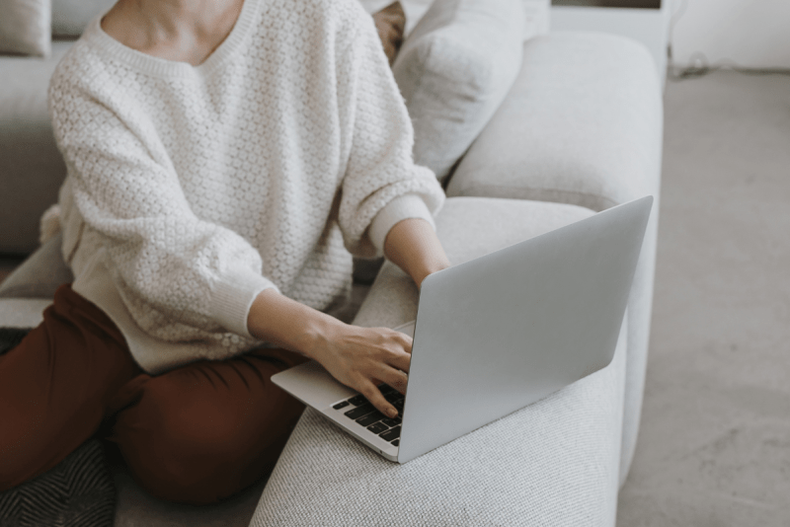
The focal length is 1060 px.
farther from camera (the silver laptop seen at 497,336 vs the sweater sleeve seen at 150,216):
sweater sleeve
